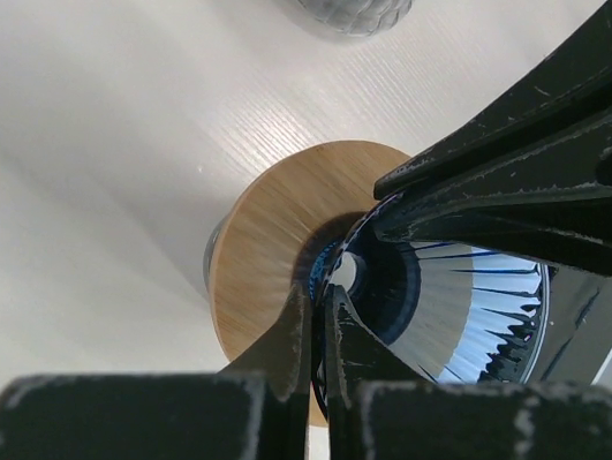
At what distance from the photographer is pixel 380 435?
0.032 meters

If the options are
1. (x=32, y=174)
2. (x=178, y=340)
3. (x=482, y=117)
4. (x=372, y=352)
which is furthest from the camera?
(x=178, y=340)

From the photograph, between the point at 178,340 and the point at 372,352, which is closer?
the point at 372,352

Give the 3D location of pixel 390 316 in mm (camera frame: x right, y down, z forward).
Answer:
(35, 36, 187)

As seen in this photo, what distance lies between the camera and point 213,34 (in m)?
0.300

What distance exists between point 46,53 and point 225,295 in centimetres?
19.8

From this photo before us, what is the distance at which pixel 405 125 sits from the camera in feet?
1.167

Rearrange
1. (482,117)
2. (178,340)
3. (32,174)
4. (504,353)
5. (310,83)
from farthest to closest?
1. (310,83)
2. (178,340)
3. (32,174)
4. (504,353)
5. (482,117)

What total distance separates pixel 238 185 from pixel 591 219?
0.742 feet

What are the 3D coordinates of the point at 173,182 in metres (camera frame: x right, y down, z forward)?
(-0.085, -0.030, 0.293)

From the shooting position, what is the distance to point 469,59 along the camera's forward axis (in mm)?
377

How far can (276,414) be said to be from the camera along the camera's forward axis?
43 mm

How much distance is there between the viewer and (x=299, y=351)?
91 millimetres

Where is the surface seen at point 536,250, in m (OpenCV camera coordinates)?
(0.075, 0.007, 0.142)

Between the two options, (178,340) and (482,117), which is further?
(178,340)

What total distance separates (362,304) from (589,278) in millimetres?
365

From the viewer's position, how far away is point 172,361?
0.971ft

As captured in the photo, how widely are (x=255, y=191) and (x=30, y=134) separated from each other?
0.171 meters

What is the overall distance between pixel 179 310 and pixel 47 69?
162 mm

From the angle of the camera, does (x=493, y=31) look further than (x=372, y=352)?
Yes

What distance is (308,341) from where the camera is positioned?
0.319 feet

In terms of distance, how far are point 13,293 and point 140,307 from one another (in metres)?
0.069

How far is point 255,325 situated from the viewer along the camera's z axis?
0.172 m
